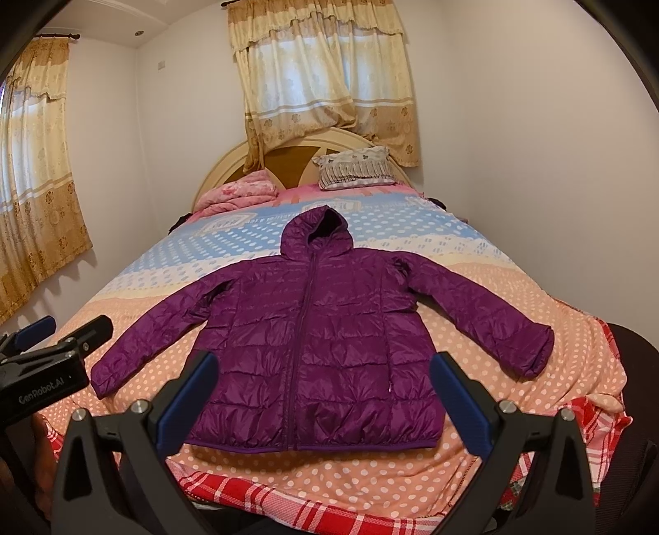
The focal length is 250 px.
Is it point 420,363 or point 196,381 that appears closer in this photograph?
point 196,381

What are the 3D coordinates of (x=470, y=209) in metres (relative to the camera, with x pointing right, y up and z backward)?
(1.403, 0.687, -2.038)

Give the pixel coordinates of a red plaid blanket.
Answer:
[255,494]

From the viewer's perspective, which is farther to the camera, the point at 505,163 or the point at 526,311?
the point at 505,163

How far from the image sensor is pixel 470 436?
0.218 ft

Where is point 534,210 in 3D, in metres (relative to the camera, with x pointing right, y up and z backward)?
(1.359, 0.454, -1.150)

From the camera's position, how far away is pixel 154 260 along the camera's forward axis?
38.12 inches

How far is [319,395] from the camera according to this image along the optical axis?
0.987ft

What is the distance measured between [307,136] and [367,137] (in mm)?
499

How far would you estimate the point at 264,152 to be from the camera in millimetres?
1853

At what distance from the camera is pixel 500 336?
337 mm

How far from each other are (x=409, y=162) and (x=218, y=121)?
169.6cm

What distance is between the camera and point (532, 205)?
115.5cm

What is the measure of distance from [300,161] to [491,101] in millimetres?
1641

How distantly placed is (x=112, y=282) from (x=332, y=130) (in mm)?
1853

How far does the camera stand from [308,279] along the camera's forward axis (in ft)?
1.95

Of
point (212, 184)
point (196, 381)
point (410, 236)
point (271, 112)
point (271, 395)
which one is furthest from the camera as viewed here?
point (212, 184)

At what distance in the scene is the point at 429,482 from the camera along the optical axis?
0.21 metres
